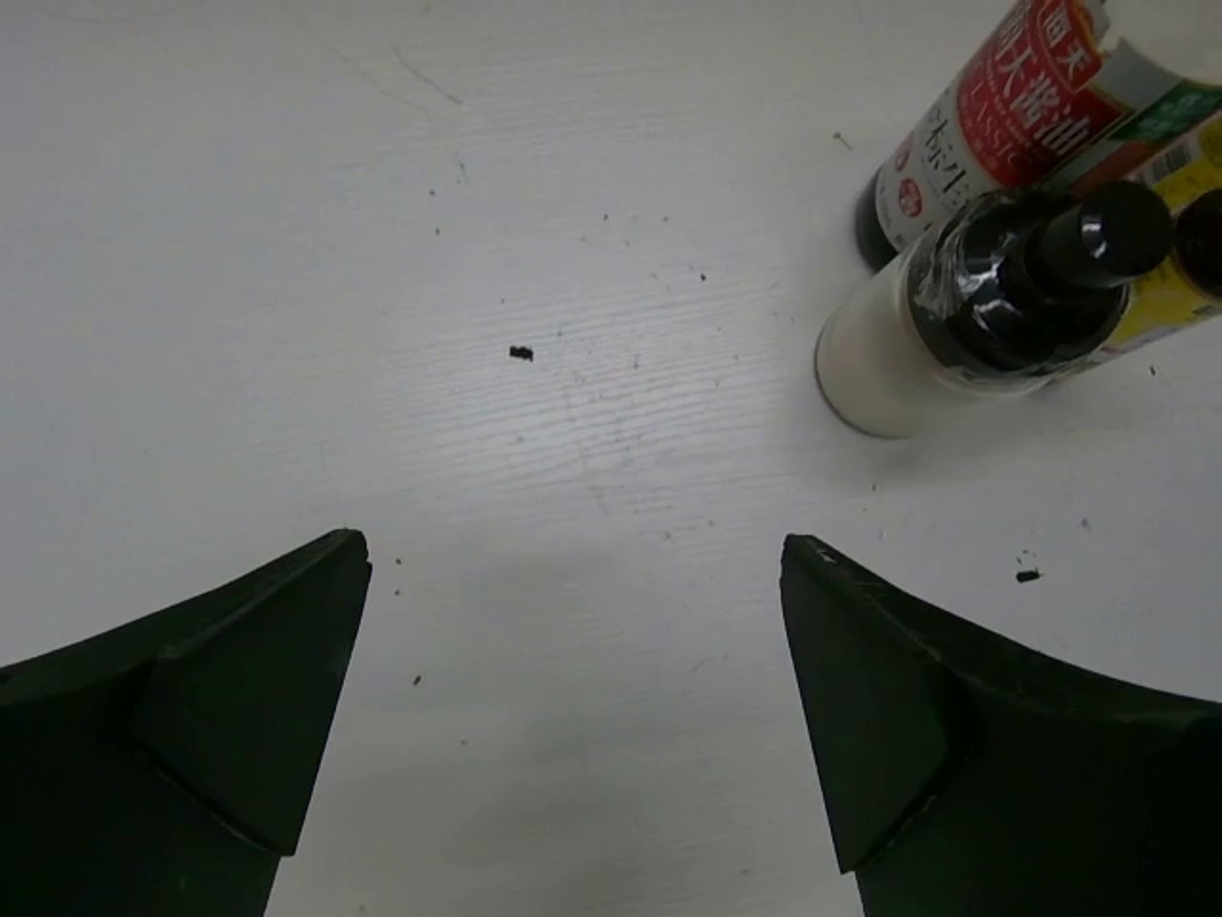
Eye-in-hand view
1. How wide should I open the fingers to get around the jar?
About 5.5 centimeters.
